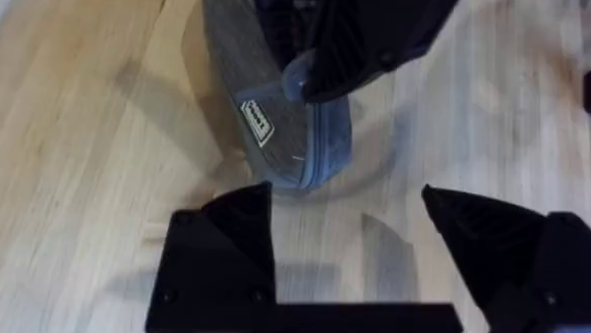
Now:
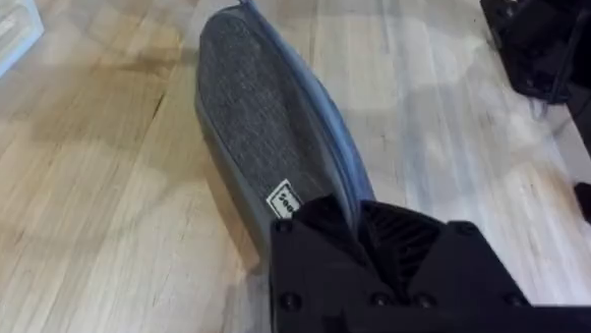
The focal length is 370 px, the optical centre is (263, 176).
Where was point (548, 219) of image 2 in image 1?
[542, 107]
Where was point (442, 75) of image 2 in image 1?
out of view
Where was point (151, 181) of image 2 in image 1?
[157, 74]
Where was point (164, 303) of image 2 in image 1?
[168, 171]
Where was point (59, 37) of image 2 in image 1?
out of view
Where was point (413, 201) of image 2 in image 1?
[399, 90]
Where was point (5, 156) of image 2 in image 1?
[39, 54]
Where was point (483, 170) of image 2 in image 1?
[482, 60]
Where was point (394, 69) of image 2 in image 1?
out of view
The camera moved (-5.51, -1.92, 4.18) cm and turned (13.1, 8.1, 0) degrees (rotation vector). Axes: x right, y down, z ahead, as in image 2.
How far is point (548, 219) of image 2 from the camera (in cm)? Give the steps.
Match in image 1: (542, 107)
Lens distortion: small
Without the rotation = (542, 107) rotated by (-13.1, -8.1, 0) degrees = (464, 195)
Parallax in x = 464 - 548 = -84 px
Pixels from centre = 464 - 263 = 201 px
Depth = (focal length · move right - pixels from centre · move ahead) / parallax = (370 · (-5.51) - 201 · 4.18) / (-84) = (-2038.7 - 840.18) / (-84) = -2878.88 / (-84) = 34.3 cm
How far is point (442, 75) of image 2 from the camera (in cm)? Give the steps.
Match in image 1: out of view, so can't triangulate
Estimated depth ≈ 42.4 cm
